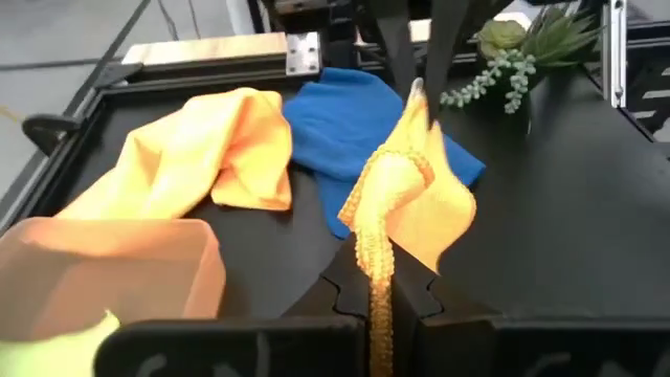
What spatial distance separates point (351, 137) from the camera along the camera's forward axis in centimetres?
42.5

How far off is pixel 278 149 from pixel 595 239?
0.341m

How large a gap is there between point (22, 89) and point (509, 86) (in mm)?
2920

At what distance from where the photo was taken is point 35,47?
2.516 metres

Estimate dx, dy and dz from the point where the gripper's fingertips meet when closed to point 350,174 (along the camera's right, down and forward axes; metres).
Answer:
(0.004, -0.039, 0.271)

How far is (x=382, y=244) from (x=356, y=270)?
15 millimetres

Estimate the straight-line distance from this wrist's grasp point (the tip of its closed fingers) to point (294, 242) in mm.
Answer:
251

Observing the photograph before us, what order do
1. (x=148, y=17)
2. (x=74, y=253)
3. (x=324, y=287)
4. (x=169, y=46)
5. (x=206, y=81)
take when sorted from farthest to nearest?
1. (x=148, y=17)
2. (x=169, y=46)
3. (x=206, y=81)
4. (x=74, y=253)
5. (x=324, y=287)

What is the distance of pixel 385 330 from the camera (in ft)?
0.255

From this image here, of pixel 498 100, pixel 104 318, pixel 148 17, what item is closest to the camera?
pixel 104 318

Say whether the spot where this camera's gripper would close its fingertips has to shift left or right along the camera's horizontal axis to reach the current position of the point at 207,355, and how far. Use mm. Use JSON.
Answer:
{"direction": "left", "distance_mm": 24}

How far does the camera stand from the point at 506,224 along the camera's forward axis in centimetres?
34.9

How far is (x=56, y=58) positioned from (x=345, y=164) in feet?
9.858

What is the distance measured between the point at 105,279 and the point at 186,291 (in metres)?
0.089

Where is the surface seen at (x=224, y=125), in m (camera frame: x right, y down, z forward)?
(-0.126, -0.075, 0.377)

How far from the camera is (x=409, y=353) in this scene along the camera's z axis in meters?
0.066

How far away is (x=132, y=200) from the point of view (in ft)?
1.219

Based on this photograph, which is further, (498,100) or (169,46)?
(169,46)

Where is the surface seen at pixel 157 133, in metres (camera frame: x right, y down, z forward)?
(-0.217, -0.071, 0.406)

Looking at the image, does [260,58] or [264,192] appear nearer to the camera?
[264,192]

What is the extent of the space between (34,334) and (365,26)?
0.384 metres

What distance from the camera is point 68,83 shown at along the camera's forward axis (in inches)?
86.66

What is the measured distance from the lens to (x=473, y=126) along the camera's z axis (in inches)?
17.43

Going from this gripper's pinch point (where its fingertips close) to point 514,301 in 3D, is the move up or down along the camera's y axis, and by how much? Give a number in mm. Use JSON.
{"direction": "down", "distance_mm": 78}

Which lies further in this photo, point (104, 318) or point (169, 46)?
point (169, 46)

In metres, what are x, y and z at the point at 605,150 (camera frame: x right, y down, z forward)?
(0.322, -0.051, 0.404)

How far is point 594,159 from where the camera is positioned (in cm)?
39.6
